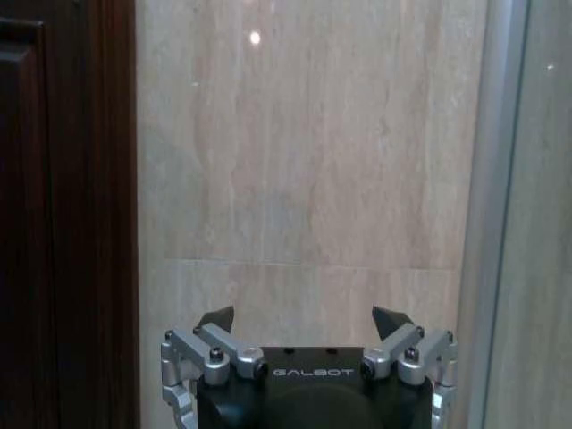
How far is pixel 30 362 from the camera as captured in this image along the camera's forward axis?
0.526 meters

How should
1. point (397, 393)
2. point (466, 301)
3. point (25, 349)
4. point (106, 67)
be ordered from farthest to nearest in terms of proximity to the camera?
1. point (25, 349)
2. point (466, 301)
3. point (106, 67)
4. point (397, 393)

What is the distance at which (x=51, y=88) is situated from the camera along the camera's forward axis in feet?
1.564

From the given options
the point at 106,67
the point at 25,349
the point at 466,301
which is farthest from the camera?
the point at 25,349

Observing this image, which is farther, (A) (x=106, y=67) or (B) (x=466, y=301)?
(B) (x=466, y=301)

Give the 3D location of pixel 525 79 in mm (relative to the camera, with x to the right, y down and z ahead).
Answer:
(332, -146, 404)

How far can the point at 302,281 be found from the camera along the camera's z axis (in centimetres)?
43.9

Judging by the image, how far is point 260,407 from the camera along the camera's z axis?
0.357ft

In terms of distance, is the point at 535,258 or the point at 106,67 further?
the point at 535,258

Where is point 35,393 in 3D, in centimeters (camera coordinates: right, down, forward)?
(-46.8, 24.2, 53.4)

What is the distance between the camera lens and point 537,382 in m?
0.480

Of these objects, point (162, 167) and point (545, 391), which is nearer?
point (162, 167)

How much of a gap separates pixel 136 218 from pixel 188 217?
2.72 inches

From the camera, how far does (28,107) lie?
0.478 metres

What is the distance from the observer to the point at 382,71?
1.375 feet

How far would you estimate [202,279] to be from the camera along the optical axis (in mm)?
428

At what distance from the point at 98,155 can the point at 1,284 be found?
12.52 inches

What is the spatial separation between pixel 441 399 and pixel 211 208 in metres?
0.341

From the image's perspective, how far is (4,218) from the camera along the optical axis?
19.47 inches

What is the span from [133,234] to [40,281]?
25.9cm

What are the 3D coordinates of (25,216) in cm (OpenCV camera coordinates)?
(-45.3, -0.3, 49.7)

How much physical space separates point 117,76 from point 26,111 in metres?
0.236

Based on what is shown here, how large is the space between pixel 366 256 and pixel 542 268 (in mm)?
289
